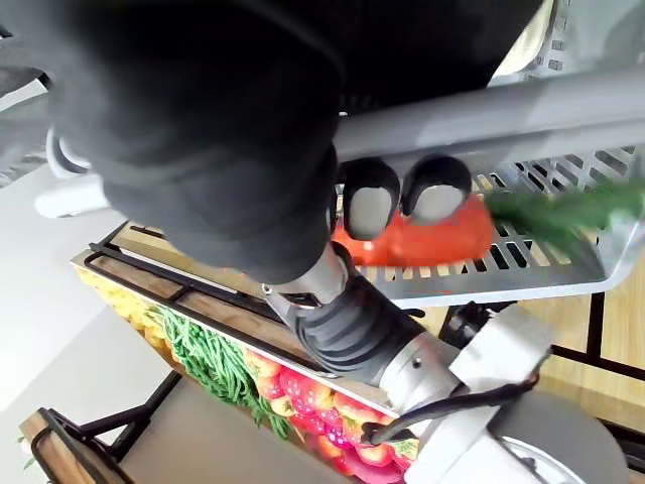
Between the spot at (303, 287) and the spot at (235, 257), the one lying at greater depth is the spot at (303, 287).
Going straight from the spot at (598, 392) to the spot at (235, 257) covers 53.5 centimetres.
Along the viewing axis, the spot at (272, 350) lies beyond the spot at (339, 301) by 36.2 centimetres.
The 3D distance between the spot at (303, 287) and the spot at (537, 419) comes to 13.9 centimetres.
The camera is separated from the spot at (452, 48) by 8.0 centimetres.
